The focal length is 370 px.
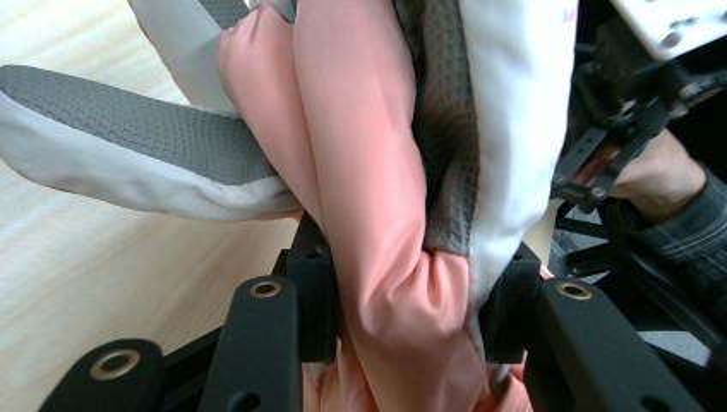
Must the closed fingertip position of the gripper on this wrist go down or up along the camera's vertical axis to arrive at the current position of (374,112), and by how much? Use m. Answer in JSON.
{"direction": "up", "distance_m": 0.025}

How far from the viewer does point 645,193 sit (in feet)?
0.926

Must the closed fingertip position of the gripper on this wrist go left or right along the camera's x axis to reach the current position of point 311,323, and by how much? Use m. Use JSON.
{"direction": "left", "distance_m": 0.021}

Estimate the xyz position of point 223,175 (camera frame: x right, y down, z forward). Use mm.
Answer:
(-32, -7, 86)

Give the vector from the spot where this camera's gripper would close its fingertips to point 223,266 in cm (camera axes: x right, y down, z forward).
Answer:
(-8.0, 2.3, 7.3)

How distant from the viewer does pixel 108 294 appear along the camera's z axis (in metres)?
0.157

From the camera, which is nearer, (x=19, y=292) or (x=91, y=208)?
(x=19, y=292)

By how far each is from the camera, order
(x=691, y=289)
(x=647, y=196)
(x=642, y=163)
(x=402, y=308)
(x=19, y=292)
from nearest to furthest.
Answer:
(x=402, y=308)
(x=19, y=292)
(x=642, y=163)
(x=647, y=196)
(x=691, y=289)

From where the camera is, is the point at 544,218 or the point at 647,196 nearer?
the point at 647,196

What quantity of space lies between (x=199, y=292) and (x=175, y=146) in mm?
112

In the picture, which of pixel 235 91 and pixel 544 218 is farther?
pixel 544 218

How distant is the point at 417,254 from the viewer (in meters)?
0.073

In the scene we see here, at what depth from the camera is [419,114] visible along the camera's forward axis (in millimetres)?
79

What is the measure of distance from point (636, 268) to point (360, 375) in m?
0.375

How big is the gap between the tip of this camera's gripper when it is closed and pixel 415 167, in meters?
0.042

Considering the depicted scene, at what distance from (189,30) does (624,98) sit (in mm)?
230

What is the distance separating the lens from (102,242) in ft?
0.531

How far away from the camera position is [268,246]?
203 millimetres

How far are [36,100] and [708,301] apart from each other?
47.1 cm

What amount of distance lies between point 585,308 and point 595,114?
203 mm

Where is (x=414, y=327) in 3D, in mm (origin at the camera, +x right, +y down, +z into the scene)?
(10, 23, 72)

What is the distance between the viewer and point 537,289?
0.248ft

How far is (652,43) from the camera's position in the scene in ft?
0.610

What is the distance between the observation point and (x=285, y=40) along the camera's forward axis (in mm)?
81

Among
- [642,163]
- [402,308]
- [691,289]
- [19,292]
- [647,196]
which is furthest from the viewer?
[691,289]

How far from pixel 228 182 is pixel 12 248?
0.408 feet

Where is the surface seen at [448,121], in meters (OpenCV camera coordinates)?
(0.017, -0.017, 0.074)
